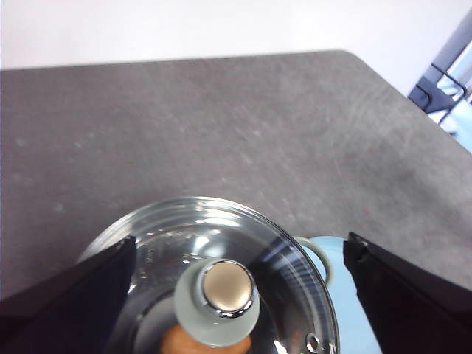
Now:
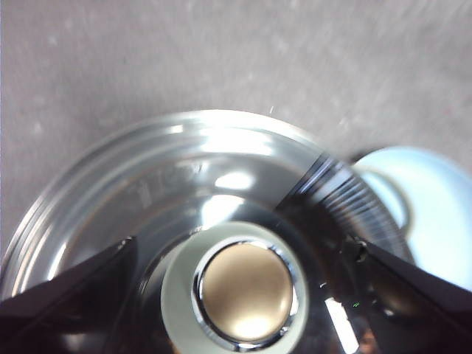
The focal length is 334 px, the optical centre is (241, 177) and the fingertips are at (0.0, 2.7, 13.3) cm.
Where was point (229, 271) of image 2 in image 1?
[218, 274]
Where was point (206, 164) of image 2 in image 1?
[197, 232]
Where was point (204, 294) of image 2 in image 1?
[204, 284]
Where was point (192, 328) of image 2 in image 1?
[195, 311]
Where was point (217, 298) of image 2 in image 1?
[211, 287]
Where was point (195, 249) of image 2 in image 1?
[197, 269]
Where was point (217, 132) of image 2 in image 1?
[207, 210]
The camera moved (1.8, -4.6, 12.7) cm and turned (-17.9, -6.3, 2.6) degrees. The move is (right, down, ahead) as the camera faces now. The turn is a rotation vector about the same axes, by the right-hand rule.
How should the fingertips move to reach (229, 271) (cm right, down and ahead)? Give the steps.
In image 1: (218, 274)
Lens distortion: small
Corrected for the turn = (218, 274) rotated by (17.9, 6.3, -2.6) degrees = (257, 167)
Disparity in y = 167 - 271 = -104 px
Pixels from centre = 167 - 177 = -10 px
Depth = (focal length × move down - pixels from centre × move ahead) / disparity = (334 × (-4.6) - (-10) × 12.7) / (-104) = (-1536.4 - (-127)) / (-104) = -1409.4 / (-104) = 13.6 cm
Right of the camera = (x - centre x) × depth / focal length = (229 - 241) × 13.6 / 334 = -0.5 cm
Down from the camera = (y - centre y) × depth / focal length = (271 - 177) × 13.6 / 334 = 3.8 cm
From the fingertips = (right, down, depth) - fingertips = (-0.5, 3.8, 13.6) - (0.0, 2.7, 13.3) = (-0.5, 1.1, 0.3) cm
Between the fingers? maybe
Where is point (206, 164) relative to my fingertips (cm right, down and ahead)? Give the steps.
In image 1: (197, 232)
Lens distortion: small
Corrected for the turn = (197, 232) rotated by (17.9, 6.3, -2.6) degrees = (234, 128)
Disparity in y = 128 - 164 = -36 px
Pixels from centre = 128 - 177 = -49 px
Depth = (focal length × move down - pixels from centre × move ahead) / disparity = (334 × (-4.6) - (-49) × 12.7) / (-36) = (-1536.4 - (-622.3)) / (-36) = -914.1 / (-36) = 25.4 cm
Right of the camera = (x - centre x) × depth / focal length = (206 - 241) × 25.4 / 334 = -2.7 cm
Down from the camera = (y - centre y) × depth / focal length = (164 - 177) × 25.4 / 334 = -1.0 cm
From the fingertips = (right, down, depth) - fingertips = (-2.7, -1.0, 25.4) - (0.0, 2.7, 13.3) = (-2.7, -3.7, 12.1) cm
Between the fingers? no
